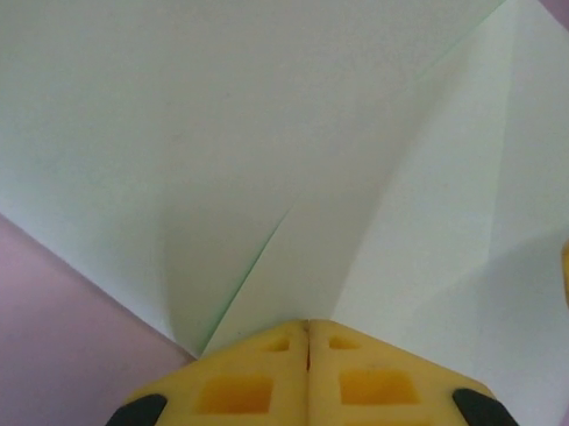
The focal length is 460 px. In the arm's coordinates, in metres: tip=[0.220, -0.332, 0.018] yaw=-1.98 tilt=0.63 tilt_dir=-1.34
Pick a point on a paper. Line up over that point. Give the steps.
Paper: pixel (233, 93)
Where the gripper would land: (309, 344)
Gap right in the image: about -0.015 m
Gap up in the image: about 0.050 m
Image right, in the arm's axes = (cos(yaw), sin(yaw)) = (cos(-1.98), sin(-1.98)) = (-0.398, -0.917)
Image up, in the arm's axes = (-sin(yaw), cos(yaw)) = (0.917, -0.398)
Move = gap right * image right + gap up * image up = -0.015 * (-0.398, -0.917) + 0.050 * (0.917, -0.398) = (0.052, -0.006) m
New position = tip + move = (0.220, -0.332) + (0.052, -0.006) = (0.272, -0.338) m
Length of the move = sqrt(0.052^2 + (-0.006)^2) = 0.052 m
Lined up to begin with (within 0.02 m)? 0.052 >= 0.02, so no
